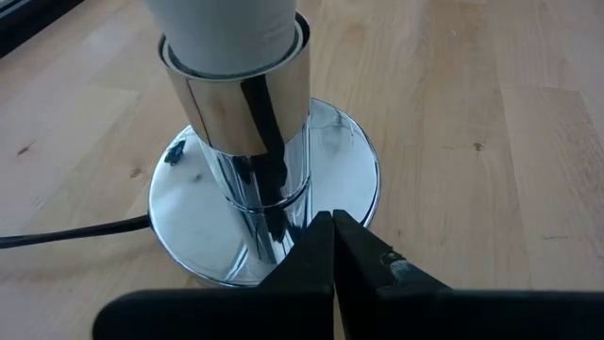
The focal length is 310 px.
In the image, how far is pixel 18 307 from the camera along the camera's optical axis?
13.8 centimetres

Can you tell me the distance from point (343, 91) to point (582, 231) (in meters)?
0.149

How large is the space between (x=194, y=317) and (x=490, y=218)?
0.156 metres

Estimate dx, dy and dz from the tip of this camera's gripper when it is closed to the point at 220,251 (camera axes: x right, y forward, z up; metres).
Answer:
(-0.044, 0.014, -0.013)

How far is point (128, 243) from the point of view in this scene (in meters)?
0.154

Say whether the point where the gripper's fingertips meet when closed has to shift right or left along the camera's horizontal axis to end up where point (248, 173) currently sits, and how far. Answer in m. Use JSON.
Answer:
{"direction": "left", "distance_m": 0.027}

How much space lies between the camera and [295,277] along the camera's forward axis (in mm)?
62

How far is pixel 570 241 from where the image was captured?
5.60 inches

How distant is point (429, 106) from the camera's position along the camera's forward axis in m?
0.195

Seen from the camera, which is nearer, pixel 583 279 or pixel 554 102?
pixel 583 279

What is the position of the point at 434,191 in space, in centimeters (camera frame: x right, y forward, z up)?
(6.8, 16.0, -1.0)

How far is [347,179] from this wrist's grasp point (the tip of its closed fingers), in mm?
35

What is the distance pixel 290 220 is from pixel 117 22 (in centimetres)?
28.0

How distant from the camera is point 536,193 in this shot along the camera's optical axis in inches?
6.18

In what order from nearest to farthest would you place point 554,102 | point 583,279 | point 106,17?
point 583,279, point 554,102, point 106,17

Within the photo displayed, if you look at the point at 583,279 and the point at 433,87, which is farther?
the point at 433,87

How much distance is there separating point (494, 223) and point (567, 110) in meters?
0.102

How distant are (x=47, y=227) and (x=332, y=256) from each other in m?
0.169

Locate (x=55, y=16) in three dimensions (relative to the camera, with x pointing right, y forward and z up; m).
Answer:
(-0.227, 0.276, 0.142)

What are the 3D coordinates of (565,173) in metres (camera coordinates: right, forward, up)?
(0.141, 0.163, 0.000)

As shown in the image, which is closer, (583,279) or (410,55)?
(583,279)

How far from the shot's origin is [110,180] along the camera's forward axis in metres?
0.177

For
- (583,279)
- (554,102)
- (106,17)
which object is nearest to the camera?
(583,279)

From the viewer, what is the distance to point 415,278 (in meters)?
0.063

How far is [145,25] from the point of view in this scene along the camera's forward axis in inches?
10.82

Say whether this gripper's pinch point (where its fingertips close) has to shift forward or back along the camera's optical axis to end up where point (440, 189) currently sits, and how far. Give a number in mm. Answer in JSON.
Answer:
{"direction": "forward", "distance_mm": 51}

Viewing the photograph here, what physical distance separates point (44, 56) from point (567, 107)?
1.267 feet
